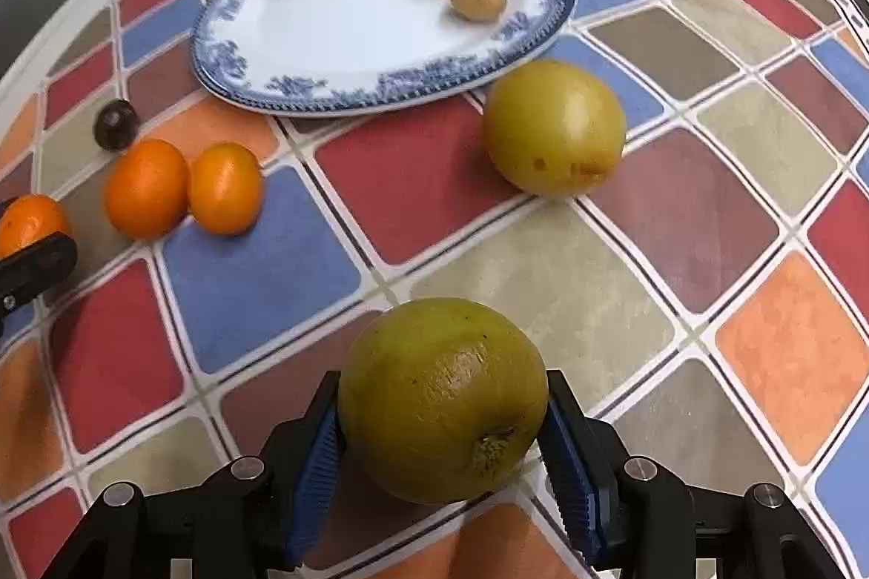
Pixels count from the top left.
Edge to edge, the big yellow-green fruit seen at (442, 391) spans 47 mm.
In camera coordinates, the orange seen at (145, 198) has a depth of 146 mm.
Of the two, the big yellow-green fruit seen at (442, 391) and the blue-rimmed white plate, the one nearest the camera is the big yellow-green fruit.
